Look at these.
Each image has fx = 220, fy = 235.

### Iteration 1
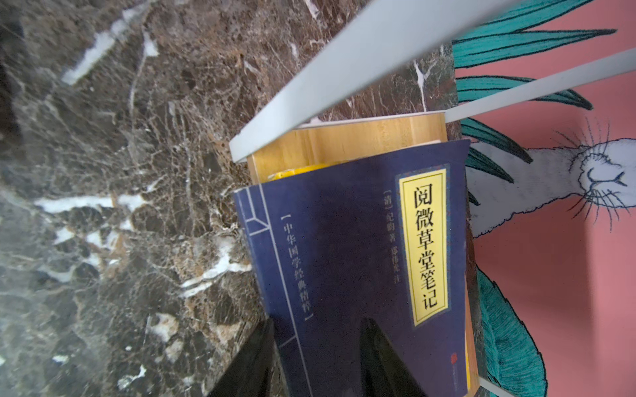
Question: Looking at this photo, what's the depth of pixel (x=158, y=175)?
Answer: It's 124 mm away.

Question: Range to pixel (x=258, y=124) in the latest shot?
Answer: Estimated at 91 mm.

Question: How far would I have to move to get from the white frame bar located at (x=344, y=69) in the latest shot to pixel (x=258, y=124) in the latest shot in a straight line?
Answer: Best guess: 54 mm.


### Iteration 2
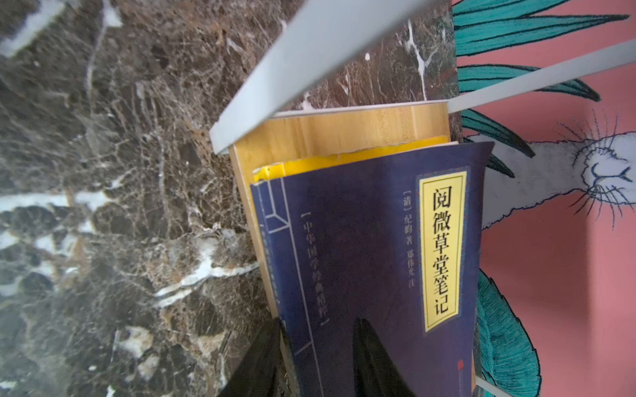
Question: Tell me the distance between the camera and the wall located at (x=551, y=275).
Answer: I'd estimate 276 mm.

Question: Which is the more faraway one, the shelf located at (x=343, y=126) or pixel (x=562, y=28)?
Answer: Pixel (x=562, y=28), I'd say.

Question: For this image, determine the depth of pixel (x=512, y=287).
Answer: Close to 313 mm.

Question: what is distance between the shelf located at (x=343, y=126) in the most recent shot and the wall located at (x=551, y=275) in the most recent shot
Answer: Straight line: 334 mm.

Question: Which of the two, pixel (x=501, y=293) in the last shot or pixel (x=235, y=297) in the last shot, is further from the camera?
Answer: Pixel (x=501, y=293) in the last shot, by depth.

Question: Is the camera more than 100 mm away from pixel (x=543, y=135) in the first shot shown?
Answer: Yes

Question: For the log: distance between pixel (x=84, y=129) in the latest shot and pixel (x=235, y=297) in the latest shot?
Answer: Straight line: 107 mm.

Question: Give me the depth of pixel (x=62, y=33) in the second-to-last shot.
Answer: The camera is 105 mm from pixel (x=62, y=33) in the second-to-last shot.

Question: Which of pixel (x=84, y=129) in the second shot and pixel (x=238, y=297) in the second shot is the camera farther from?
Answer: Pixel (x=238, y=297) in the second shot, it's more distant.

